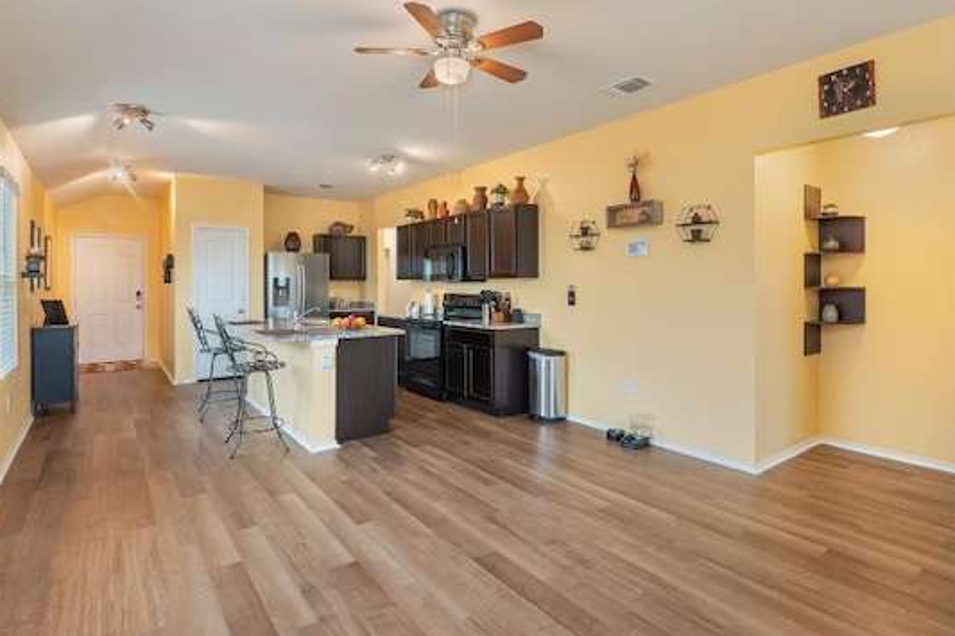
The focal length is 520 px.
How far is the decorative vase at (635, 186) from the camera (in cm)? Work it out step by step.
Edge pixels: (634, 165), (634, 202)
Physical size ≈ 29.9 cm
Size in pixels = 202 - 165 = 37 px
Distance = focal length × physical size / size in pixels = 520 × 29.9 / 37 = 420.2 cm
